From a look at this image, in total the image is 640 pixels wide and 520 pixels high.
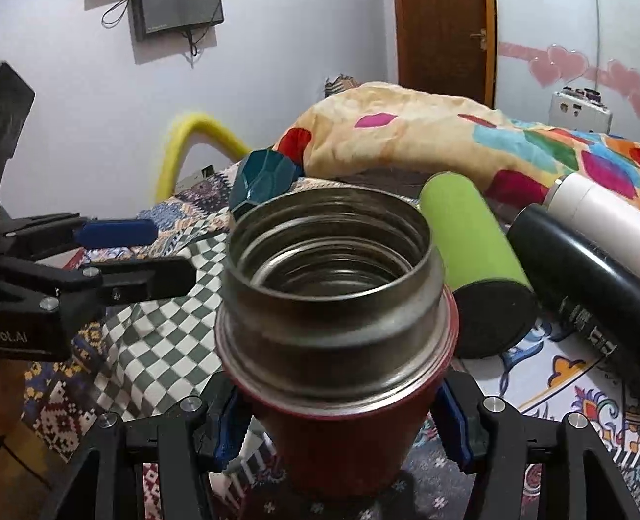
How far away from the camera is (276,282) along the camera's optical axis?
97mm

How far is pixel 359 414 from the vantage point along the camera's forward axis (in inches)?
2.29

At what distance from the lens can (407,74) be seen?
2361 millimetres

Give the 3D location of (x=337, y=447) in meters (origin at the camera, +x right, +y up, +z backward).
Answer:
(0.004, -0.049, -0.069)

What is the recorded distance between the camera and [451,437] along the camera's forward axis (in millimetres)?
69

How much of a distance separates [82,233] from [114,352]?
11.1cm

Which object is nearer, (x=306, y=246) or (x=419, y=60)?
(x=306, y=246)

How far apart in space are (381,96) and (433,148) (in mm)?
369

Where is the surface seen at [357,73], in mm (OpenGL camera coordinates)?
(272, 1485, -2065)

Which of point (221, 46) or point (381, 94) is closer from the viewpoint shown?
point (381, 94)

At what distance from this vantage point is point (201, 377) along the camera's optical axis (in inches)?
7.10

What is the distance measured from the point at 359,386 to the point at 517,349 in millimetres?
168

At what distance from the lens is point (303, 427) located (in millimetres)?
63

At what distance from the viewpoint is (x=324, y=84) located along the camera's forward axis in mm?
1810

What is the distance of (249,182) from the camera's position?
29.6cm

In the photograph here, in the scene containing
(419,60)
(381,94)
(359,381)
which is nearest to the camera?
(359,381)

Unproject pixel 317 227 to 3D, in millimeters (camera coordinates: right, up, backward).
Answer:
(-1, 11, -98)

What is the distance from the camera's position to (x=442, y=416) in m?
0.08

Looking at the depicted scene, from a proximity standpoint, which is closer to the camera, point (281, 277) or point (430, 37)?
point (281, 277)

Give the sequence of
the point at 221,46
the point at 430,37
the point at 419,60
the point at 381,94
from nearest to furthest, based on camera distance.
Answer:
the point at 381,94
the point at 221,46
the point at 430,37
the point at 419,60

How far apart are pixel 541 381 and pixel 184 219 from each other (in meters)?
0.58

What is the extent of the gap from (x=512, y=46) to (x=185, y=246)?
2.15m

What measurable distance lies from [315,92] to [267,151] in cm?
173.9
